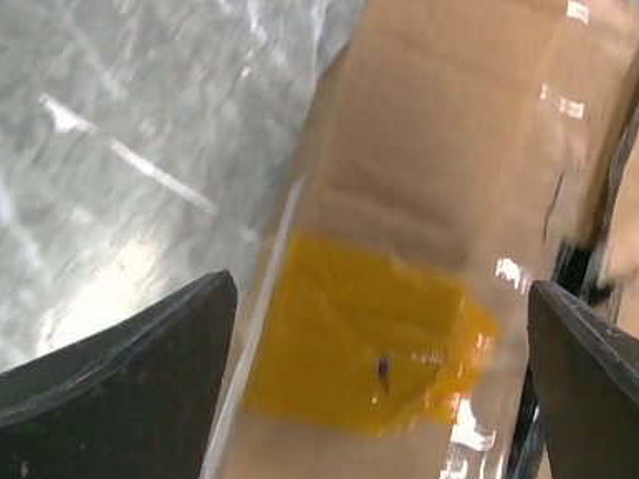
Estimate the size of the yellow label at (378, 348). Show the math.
Physical size ~ 6.1 cm
Endpoints: (264, 317), (478, 376)
Apparent size = sqrt((478 - 264)**2 + (376 - 317)**2) = 222 px
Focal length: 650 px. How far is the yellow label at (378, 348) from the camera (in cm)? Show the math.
Distance = focal length * physical size / apparent size = 650 * 6.1 / 222 = 17.9 cm
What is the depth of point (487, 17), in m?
0.182
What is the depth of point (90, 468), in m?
0.084
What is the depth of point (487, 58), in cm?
18.2
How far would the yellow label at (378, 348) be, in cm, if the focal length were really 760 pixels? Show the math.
Distance = focal length * physical size / apparent size = 760 * 6.1 / 222 = 20.9 cm
